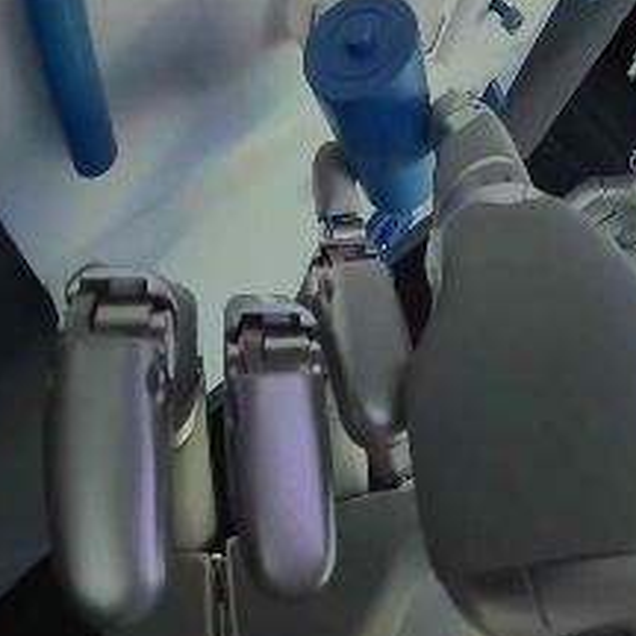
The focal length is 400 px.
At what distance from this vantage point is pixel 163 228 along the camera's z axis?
0.568 ft

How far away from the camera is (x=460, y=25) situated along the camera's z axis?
191 millimetres

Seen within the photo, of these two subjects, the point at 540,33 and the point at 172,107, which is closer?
the point at 172,107

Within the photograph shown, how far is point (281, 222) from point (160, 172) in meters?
0.101

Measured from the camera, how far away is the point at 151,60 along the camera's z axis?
111 millimetres

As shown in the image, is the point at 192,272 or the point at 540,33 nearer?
the point at 192,272

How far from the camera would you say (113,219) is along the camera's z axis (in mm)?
148

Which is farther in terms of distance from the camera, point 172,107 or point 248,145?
point 248,145

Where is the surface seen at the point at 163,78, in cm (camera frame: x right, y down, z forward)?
(-5.4, -6.0, 11.9)

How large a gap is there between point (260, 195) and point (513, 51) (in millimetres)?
230

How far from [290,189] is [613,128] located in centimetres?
204.3

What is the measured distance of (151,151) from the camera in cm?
13.9

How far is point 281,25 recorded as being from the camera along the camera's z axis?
0.132 metres

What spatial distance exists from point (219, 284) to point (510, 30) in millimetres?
213

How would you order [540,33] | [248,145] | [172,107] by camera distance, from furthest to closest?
1. [540,33]
2. [248,145]
3. [172,107]

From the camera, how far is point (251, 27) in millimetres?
125

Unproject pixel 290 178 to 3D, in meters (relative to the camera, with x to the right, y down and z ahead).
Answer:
(-0.017, -0.060, 0.213)

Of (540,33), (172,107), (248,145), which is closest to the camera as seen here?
(172,107)

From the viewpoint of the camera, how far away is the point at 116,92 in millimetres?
111

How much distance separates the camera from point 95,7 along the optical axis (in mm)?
87

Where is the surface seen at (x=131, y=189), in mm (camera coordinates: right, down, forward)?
(-73, -36, 145)

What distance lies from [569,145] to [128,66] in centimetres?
161.6

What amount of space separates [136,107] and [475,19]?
188 mm
